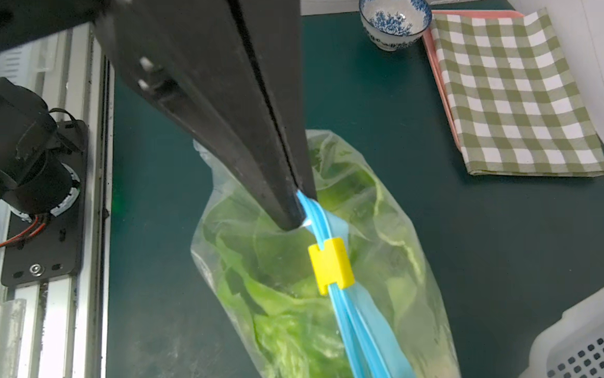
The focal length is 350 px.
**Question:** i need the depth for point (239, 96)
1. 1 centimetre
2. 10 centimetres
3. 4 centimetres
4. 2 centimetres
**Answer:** 2

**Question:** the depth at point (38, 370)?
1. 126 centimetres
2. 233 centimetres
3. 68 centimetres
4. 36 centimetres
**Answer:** 4

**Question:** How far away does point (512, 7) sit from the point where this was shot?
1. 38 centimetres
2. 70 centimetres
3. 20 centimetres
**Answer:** 2

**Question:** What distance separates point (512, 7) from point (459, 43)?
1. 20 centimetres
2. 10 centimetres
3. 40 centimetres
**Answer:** 1

